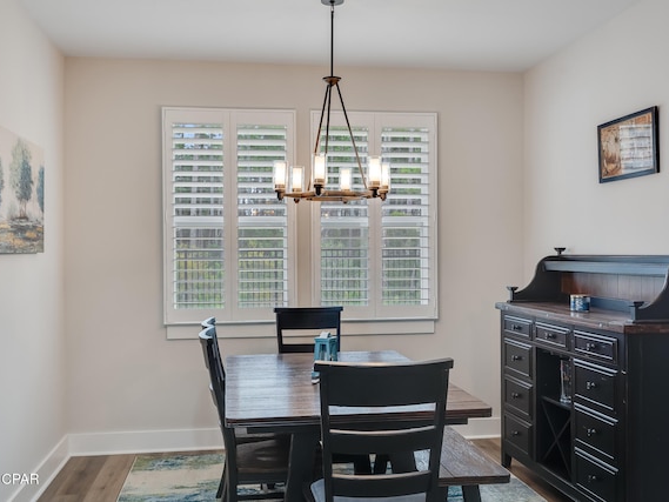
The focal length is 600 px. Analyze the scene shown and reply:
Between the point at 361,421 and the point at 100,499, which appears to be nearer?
the point at 361,421

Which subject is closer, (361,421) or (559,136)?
(361,421)

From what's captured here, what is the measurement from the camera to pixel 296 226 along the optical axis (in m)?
4.46

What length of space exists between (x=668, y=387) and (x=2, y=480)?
10.6 ft

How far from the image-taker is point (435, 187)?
15.1 feet

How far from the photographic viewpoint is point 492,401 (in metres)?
4.72

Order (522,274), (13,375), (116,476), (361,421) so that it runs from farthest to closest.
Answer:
(522,274) > (116,476) > (13,375) > (361,421)

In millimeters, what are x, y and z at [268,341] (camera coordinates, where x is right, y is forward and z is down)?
(-485, 4446, 666)

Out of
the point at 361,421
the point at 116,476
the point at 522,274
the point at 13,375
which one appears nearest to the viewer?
the point at 361,421

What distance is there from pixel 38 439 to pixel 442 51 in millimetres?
3605

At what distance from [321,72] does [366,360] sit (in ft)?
7.35

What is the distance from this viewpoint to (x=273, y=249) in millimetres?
4407

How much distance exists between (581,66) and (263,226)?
7.87ft

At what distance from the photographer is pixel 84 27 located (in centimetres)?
370

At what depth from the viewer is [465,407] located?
2.50 meters

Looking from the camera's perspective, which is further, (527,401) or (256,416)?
(527,401)

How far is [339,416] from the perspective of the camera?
2322 mm

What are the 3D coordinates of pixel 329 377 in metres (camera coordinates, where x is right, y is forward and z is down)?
(-0.02, 2.07, 0.43)

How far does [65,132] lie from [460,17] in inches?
109

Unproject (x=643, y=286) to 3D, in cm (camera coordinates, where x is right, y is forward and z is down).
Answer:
(168, 329, 19)

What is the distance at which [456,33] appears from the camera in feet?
12.7

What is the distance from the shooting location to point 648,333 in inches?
108

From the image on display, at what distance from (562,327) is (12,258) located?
295cm
